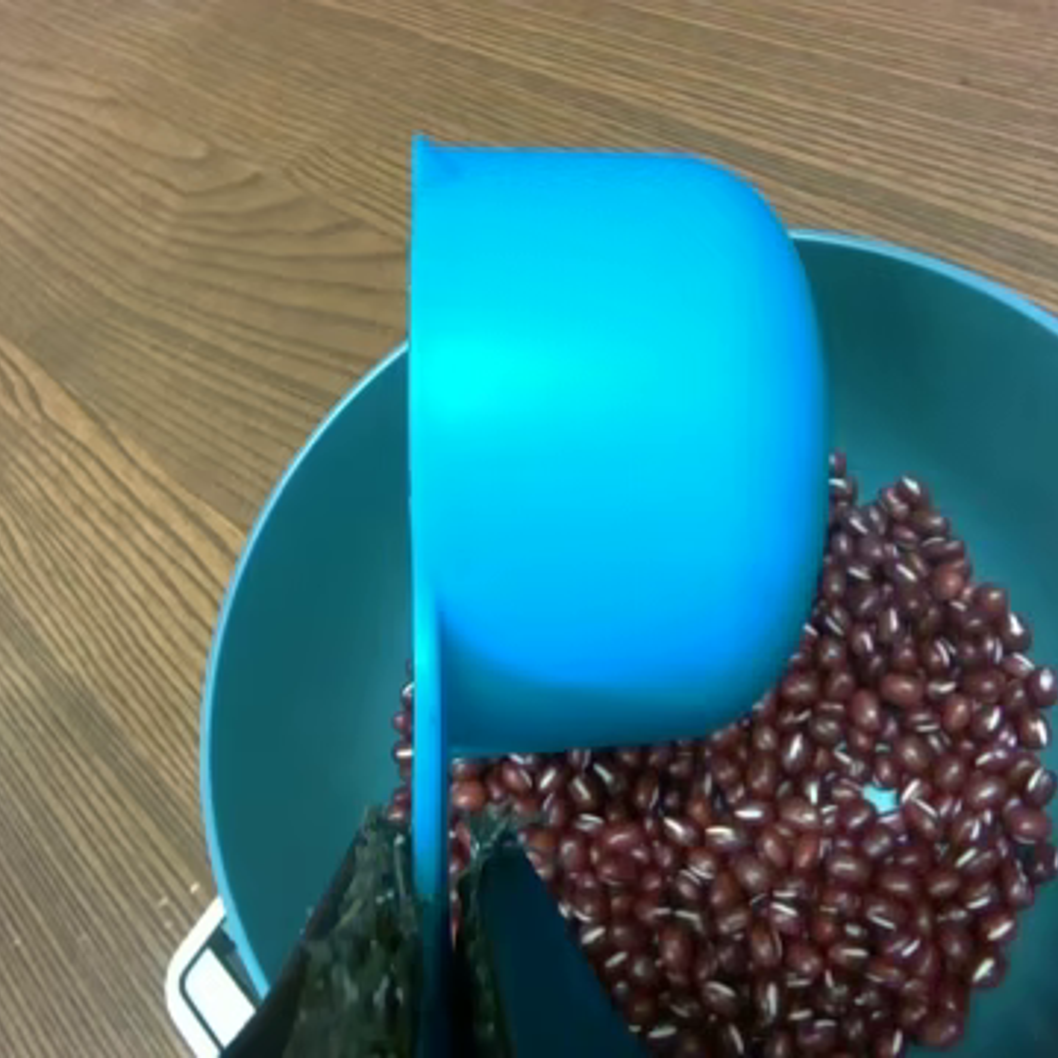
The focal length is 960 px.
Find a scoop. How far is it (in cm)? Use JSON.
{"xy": [618, 362], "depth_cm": 9.9}
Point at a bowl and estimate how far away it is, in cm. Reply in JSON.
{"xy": [983, 401], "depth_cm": 17.2}
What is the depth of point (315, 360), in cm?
34.6
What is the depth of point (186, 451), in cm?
34.8
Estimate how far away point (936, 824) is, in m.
0.175
